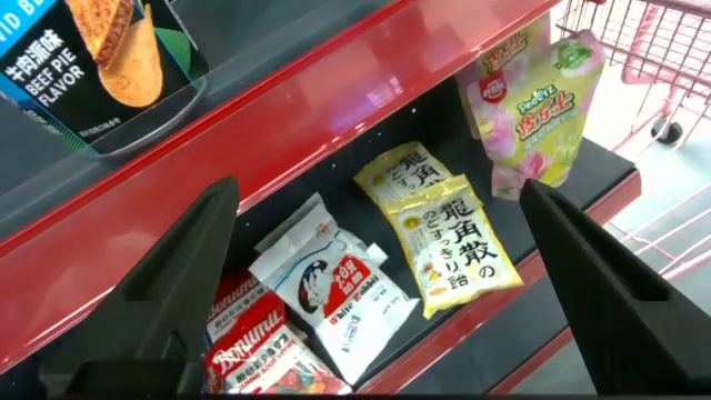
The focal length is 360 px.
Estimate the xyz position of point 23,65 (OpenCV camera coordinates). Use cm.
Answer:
(-9.9, -4.3, 11.0)

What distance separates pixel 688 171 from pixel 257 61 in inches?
51.33

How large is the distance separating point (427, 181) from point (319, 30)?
0.456 meters

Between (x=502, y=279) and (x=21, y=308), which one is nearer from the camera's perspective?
(x=21, y=308)

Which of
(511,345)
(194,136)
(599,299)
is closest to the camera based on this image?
(599,299)

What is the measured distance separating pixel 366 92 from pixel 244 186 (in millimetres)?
64

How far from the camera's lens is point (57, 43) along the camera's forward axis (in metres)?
0.110

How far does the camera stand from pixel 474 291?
0.467 m

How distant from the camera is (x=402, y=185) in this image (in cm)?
59.1

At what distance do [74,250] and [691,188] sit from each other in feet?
4.370

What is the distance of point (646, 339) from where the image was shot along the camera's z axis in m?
0.074

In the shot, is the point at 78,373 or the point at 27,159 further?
the point at 27,159

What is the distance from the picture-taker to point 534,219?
0.394 ft

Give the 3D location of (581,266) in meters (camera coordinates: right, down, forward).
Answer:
(0.059, 0.015, 0.095)

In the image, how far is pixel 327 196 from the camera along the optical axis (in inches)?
25.12

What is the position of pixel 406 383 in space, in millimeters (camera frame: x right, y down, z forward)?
(68, 229, 478)

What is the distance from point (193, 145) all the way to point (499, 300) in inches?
18.09

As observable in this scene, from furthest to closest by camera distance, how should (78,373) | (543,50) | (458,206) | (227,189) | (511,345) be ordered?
(511,345) > (458,206) > (543,50) > (227,189) > (78,373)

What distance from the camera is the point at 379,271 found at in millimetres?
507

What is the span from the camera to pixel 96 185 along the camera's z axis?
13.1 cm

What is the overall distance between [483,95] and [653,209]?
86.1cm

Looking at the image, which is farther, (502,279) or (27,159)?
(502,279)

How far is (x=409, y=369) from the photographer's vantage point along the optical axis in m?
0.471
